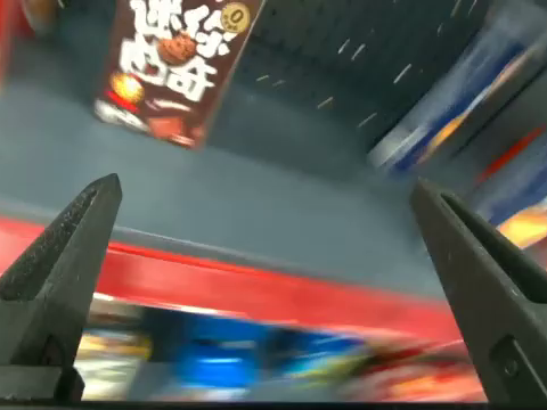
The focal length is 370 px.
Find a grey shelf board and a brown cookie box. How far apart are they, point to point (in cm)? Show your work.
Grey shelf board: pixel (32, 130), depth ~ 25.8 cm
Brown cookie box: pixel (176, 49), depth ~ 25.8 cm
Difference across the image ~ 11.5 cm
Depth difference = 25.8 - 25.8 = 0.0 cm
Total distance = sqrt(difference across the image**2 + depth difference**2) = sqrt(11.5**2 + 0.0**2) = 11.5 cm
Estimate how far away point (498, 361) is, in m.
0.08
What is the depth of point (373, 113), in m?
0.53
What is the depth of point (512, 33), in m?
0.36
